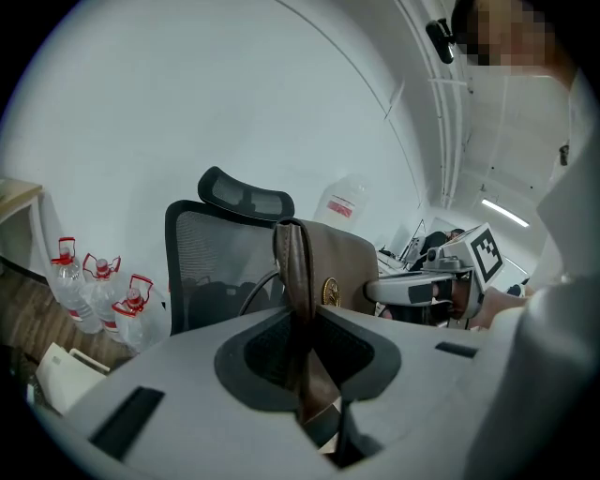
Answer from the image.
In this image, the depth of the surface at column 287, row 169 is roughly 0.8 m.
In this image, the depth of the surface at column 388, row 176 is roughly 1.4 m.
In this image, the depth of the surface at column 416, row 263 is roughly 1.4 m.
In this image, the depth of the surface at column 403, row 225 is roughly 2.5 m.
